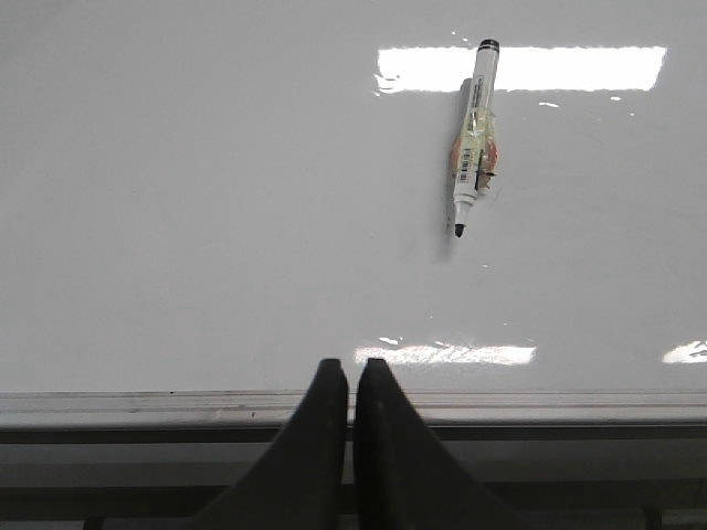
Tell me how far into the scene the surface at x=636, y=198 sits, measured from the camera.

36.6 cm

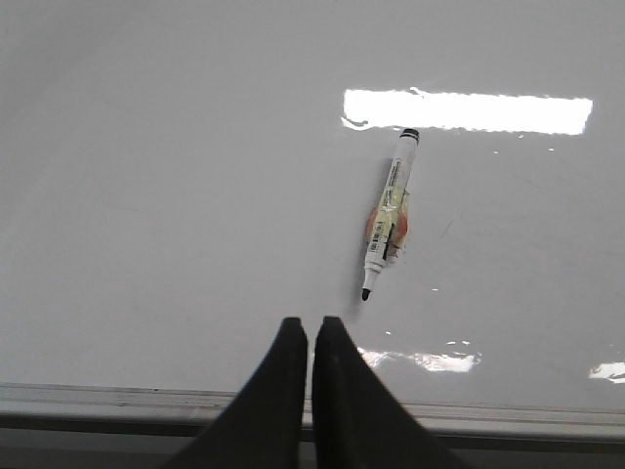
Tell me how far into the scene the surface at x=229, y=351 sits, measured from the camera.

33.0 cm

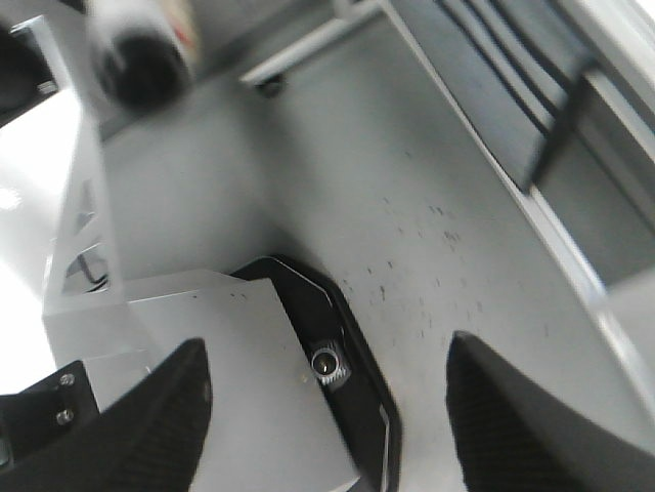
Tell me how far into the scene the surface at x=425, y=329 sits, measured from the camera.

101.5 cm

